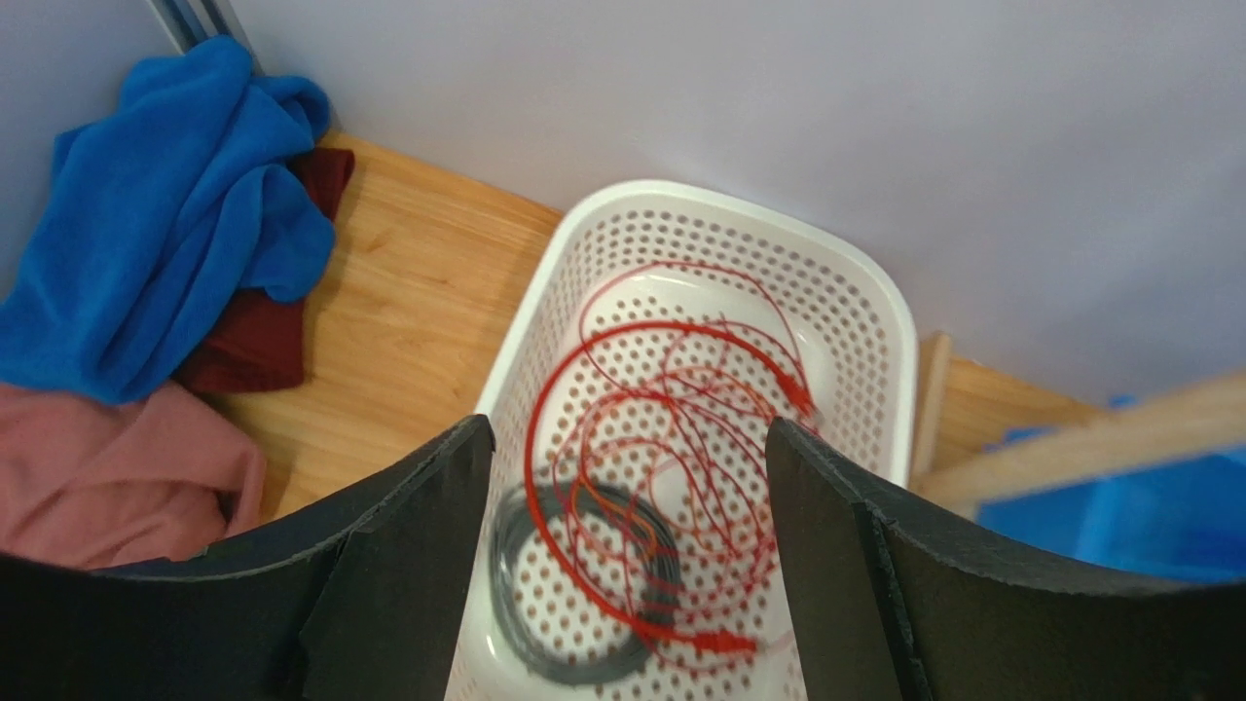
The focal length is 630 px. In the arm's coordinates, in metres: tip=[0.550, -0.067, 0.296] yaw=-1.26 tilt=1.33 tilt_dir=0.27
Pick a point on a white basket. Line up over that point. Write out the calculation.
White basket: pixel (650, 220)
Spot straight below the gripper: (570, 573)
Error right in the image ≈ 0.043 m
Error up in the image ≈ 0.229 m
Image right, in the arm's axes = (cos(yaw), sin(yaw)) = (cos(-1.26), sin(-1.26)) = (0.306, -0.952)
Image up, in the arm's axes = (-sin(yaw), cos(yaw)) = (0.952, 0.306)
Move = error right × image right + error up × image up = 0.043 × (0.306, -0.952) + 0.229 × (0.952, 0.306) = (0.231, 0.029) m
Target = tip + move = (0.550, -0.067) + (0.231, 0.029) = (0.781, -0.038) m
Distance to move = √(0.231² + 0.029²) = 0.233 m
Lined up before moving (within 0.02 m)? 0.233 ≥ 0.02, so no
